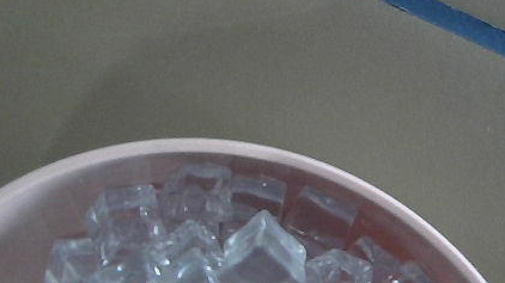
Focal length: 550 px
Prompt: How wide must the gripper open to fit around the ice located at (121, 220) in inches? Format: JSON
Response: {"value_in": 1.0}

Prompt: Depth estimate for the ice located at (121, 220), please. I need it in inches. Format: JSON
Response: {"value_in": 7.7}

